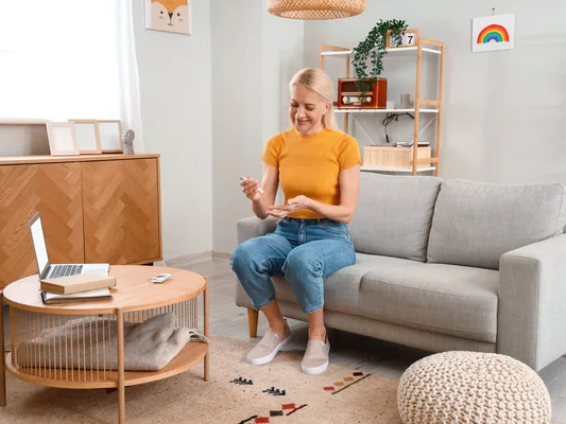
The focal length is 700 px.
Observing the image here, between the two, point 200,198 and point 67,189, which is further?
point 200,198

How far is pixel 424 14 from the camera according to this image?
4.68 meters

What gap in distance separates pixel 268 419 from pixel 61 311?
0.76 m

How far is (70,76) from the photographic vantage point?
13.9ft

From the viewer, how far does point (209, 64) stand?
5.07 meters

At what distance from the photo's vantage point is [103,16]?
432 centimetres

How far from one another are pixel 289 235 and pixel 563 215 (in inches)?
44.8

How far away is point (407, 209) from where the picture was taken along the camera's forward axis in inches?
125

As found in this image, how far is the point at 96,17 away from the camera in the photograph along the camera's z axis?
4.29 m

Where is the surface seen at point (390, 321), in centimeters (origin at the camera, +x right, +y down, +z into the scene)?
(42, 43, 273)

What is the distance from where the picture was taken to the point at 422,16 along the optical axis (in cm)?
469

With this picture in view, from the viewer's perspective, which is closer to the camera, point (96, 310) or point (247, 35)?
point (96, 310)

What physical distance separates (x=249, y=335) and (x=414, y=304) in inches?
37.4

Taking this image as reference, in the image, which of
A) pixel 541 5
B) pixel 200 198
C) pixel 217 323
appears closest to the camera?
pixel 217 323

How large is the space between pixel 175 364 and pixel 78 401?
0.39 metres

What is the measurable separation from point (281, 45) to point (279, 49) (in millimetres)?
41

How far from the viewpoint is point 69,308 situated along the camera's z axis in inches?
85.2

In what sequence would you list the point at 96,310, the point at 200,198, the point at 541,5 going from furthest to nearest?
the point at 200,198
the point at 541,5
the point at 96,310

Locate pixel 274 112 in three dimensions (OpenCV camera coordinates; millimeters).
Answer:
(-61, -718, 5028)

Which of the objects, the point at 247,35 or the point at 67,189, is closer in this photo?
the point at 67,189

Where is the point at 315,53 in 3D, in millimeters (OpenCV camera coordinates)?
(246, -1185, 5190)

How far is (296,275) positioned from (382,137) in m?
2.47

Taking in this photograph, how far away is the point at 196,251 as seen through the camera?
5.09m
